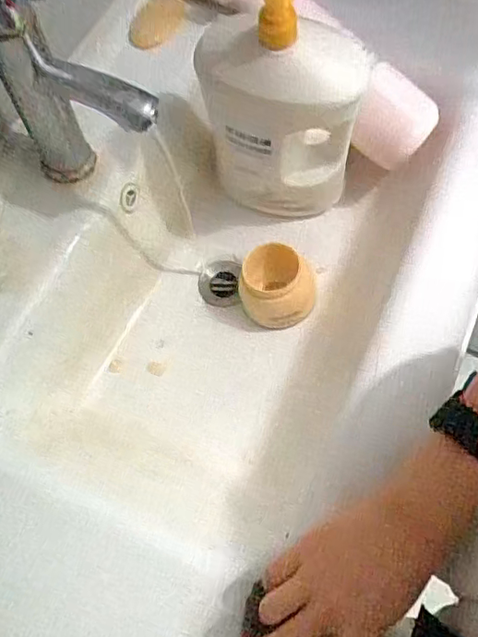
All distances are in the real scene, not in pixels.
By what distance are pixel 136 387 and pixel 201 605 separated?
237mm

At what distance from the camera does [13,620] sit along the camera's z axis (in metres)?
0.385

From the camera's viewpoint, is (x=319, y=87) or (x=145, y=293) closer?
(x=319, y=87)

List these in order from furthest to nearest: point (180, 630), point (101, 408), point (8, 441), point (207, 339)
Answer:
point (207, 339) → point (101, 408) → point (8, 441) → point (180, 630)

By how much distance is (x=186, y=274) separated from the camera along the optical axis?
0.624 meters

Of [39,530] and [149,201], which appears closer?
[39,530]

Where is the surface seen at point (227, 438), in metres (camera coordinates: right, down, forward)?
(-0.011, 0.119, 0.540)

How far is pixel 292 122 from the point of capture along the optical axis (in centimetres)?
47.9

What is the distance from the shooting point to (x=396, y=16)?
0.678 meters

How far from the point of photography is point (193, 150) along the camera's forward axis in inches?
23.60

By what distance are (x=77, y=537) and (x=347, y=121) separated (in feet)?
1.348

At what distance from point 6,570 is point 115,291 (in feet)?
0.914

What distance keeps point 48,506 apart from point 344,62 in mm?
445

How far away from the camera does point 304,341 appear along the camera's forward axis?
0.572 meters

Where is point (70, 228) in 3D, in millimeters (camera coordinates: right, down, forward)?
(-158, -84, 516)

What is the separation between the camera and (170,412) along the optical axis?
21.87 inches

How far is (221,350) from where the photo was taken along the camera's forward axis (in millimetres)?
589

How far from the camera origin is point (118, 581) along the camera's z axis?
39.6cm

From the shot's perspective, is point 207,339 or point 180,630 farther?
point 207,339

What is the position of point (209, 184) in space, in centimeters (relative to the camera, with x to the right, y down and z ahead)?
(-3.4, -15.4, 62.8)

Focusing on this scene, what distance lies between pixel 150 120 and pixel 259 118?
10.7 centimetres

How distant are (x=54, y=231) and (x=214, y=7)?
1.020 feet

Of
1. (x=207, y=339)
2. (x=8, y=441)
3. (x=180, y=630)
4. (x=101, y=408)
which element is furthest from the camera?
(x=207, y=339)
